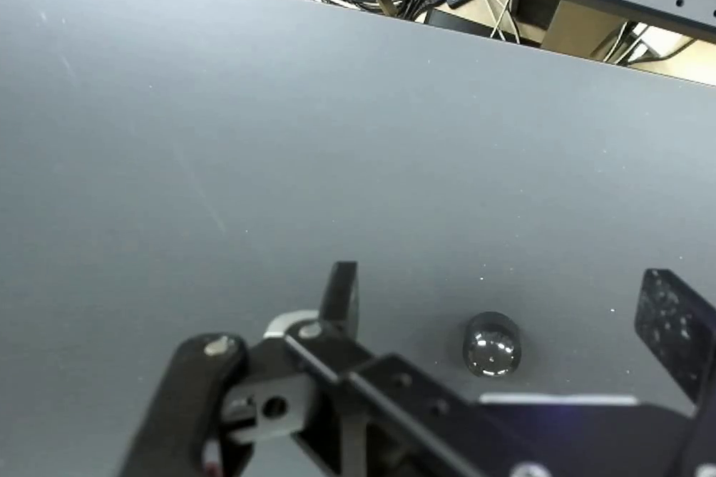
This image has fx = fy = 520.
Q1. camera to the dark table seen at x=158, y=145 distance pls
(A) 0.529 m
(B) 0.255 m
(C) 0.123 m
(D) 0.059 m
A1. A

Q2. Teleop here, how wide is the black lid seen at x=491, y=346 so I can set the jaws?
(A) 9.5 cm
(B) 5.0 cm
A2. B

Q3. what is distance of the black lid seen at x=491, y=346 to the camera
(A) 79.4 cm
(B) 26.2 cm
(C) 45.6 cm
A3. C

